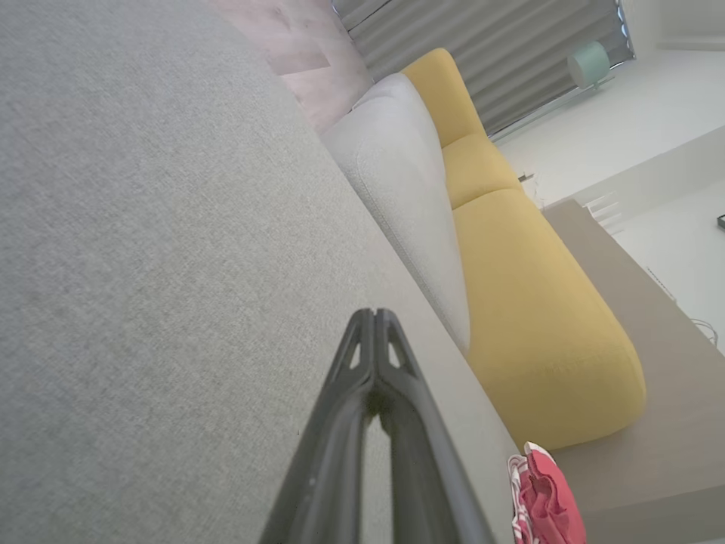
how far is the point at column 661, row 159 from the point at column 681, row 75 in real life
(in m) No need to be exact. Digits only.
1.2
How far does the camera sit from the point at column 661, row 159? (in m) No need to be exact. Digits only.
1.8
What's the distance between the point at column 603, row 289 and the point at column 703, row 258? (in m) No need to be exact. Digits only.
0.6
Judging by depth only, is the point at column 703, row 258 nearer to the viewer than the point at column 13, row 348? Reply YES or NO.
NO
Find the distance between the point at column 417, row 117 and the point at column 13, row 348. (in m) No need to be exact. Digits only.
1.9
